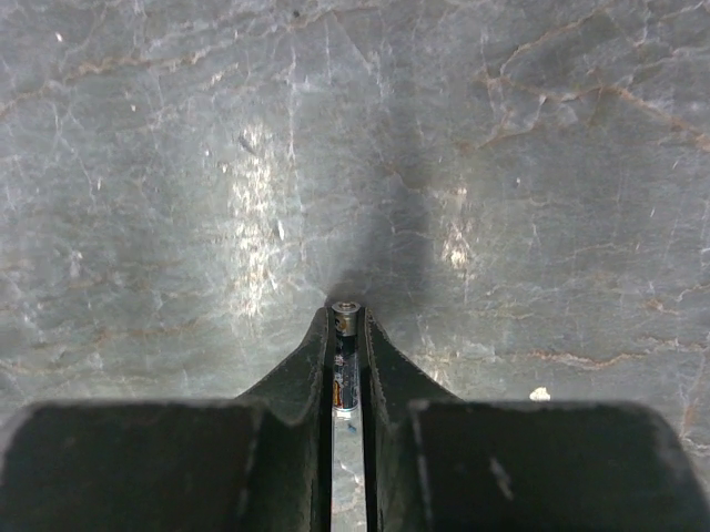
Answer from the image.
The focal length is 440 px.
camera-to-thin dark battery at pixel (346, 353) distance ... 6in
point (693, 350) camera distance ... 6in
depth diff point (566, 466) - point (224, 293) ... -5in
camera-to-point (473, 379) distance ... 6in
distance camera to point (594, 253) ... 6in
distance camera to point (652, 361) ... 6in
